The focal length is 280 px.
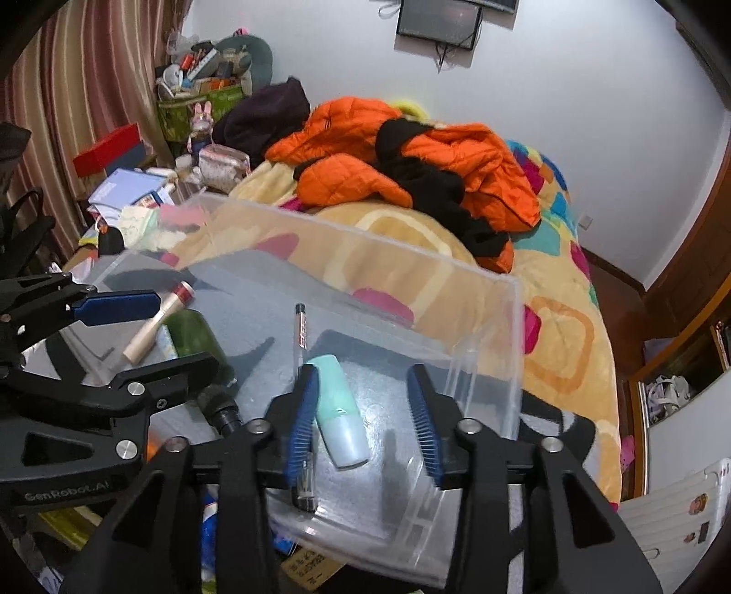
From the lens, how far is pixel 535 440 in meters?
0.153

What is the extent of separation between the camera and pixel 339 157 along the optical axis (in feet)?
1.482

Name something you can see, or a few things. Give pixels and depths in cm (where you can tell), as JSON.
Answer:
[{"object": "red cap", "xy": [182, 292], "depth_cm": 20.5}, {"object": "pen", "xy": [299, 338], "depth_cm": 20.1}, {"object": "yellow patterned bed", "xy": [562, 338], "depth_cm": 40.0}, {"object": "clear plastic bin", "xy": [512, 320]}, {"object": "green bottle", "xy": [197, 336], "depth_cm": 14.5}, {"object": "mint-green tube", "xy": [341, 414], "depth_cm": 15.2}]

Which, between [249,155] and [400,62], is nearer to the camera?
[249,155]

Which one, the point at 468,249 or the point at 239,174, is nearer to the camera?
the point at 468,249

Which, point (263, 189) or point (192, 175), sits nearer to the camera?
point (263, 189)

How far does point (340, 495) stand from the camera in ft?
0.444

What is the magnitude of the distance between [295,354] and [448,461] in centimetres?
14.5

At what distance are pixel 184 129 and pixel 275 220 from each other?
179.8 centimetres

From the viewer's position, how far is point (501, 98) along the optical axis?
1083 mm

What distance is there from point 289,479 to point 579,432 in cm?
22.7

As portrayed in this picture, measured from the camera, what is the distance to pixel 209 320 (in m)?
0.205

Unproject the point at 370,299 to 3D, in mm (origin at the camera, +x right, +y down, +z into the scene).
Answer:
(8, -3, 207)

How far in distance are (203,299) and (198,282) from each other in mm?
24

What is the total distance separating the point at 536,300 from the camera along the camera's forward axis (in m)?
0.460

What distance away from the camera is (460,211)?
0.475 metres

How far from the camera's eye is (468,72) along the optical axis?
1.038 meters

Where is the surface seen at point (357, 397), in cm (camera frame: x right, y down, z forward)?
(-0.1, 6.2, 17.8)
